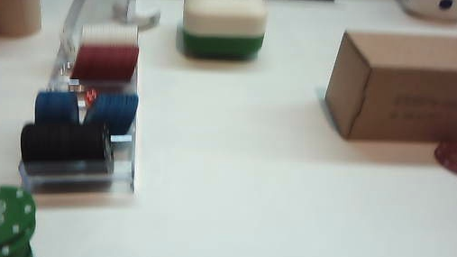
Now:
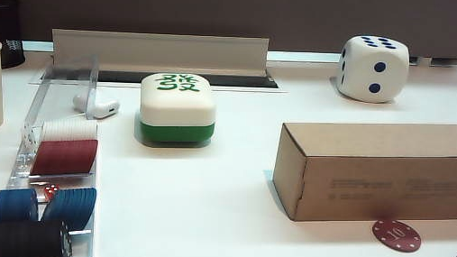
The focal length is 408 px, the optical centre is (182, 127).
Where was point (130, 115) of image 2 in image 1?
[172, 26]
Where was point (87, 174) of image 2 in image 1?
[128, 83]
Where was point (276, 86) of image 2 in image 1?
[333, 0]
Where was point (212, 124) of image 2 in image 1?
[261, 36]
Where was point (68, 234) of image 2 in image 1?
[110, 138]
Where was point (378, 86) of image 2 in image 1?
[449, 1]
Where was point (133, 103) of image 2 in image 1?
[176, 13]
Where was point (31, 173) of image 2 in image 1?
[71, 78]
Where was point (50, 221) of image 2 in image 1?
[91, 123]
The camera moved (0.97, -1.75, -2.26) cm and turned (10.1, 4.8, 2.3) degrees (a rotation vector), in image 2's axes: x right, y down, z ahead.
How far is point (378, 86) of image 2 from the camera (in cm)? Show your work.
In image 1: (449, 1)
Lens distortion: small
With the camera's turn undone = (449, 1) rotated by (-10.1, -4.8, -2.3) degrees = (390, 72)
Shift in y = 72 - 86 = -14 px
Pixels from centre = 72 - 127 = -55 px
Depth = (focal length · move down - pixels from centre · move ahead) / shift = (408 · (-1.75) - (-55) · (-2.26)) / (-14) = (-714 - 124.3) / (-14) = -838.3 / (-14) = 59.9 cm
